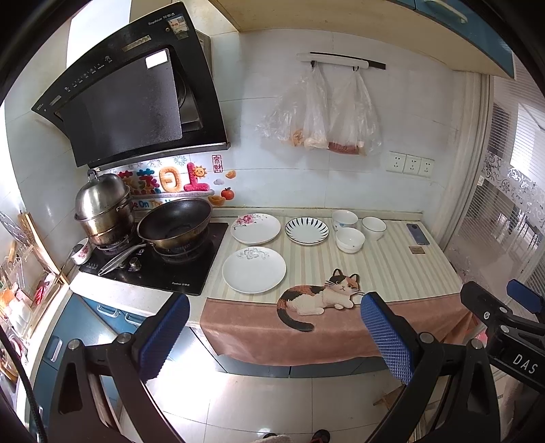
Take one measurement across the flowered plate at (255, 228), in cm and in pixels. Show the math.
Real span ≈ 21.3 cm
Edges: (230, 229), (280, 229)
Apparent span = 280 - 230 = 50 px
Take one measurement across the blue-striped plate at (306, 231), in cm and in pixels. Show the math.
Real span ≈ 18.4 cm
Edges: (285, 231), (329, 231)
Apparent span = 329 - 285 = 44 px
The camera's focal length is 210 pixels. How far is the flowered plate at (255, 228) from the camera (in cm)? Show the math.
Depth = focal length * real span / apparent span = 210 * 21.3 / 50 = 89.5 cm
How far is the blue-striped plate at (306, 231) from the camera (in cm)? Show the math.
Depth = focal length * real span / apparent span = 210 * 18.4 / 44 = 87.8 cm
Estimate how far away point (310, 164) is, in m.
0.80
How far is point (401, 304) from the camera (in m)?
0.53
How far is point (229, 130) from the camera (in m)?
0.73
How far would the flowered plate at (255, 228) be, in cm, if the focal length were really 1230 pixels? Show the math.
Depth = focal length * real span / apparent span = 1230 * 21.3 / 50 = 524.0 cm
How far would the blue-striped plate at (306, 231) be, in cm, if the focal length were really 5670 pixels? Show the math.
Depth = focal length * real span / apparent span = 5670 * 18.4 / 44 = 2371.1 cm
